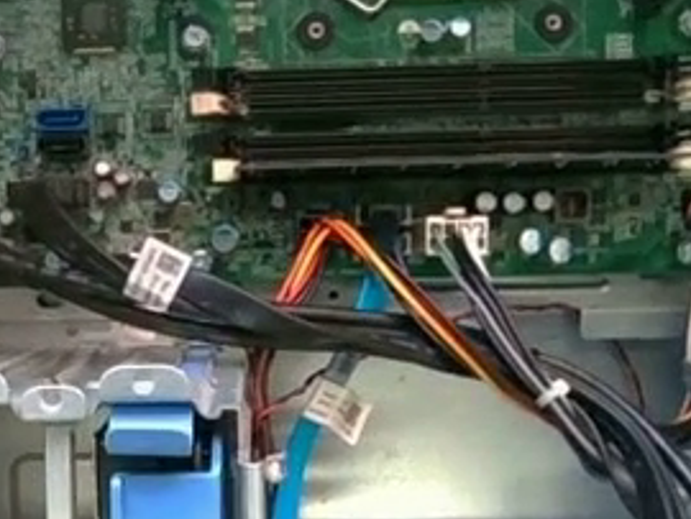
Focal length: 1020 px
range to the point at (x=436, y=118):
33.2 cm
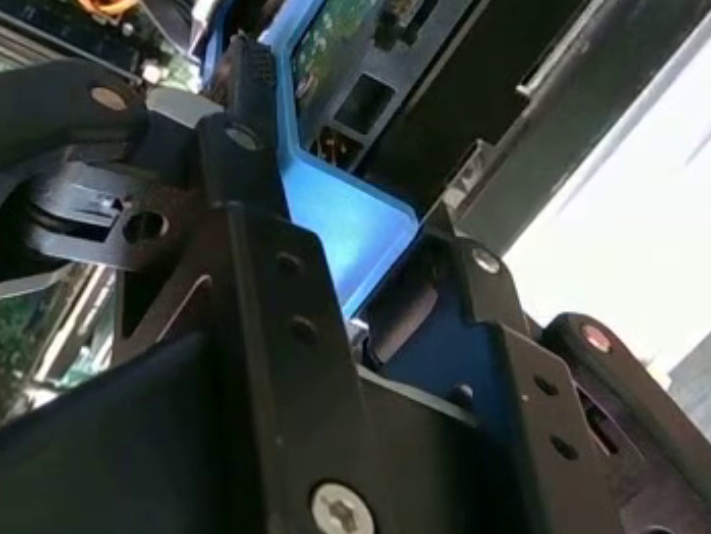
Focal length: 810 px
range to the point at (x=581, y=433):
9.4 cm
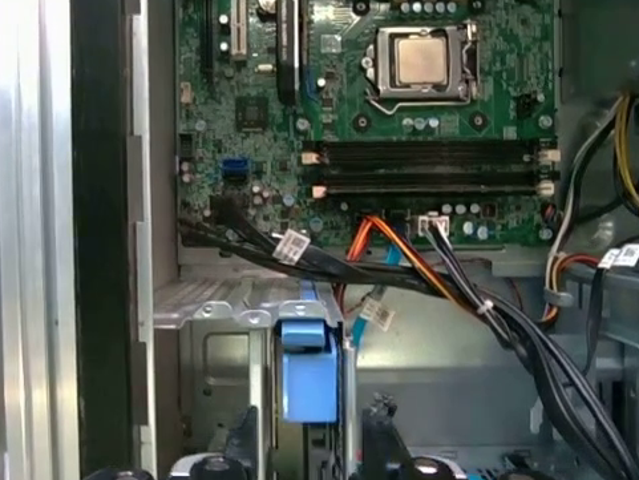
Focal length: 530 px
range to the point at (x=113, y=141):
17.9 cm
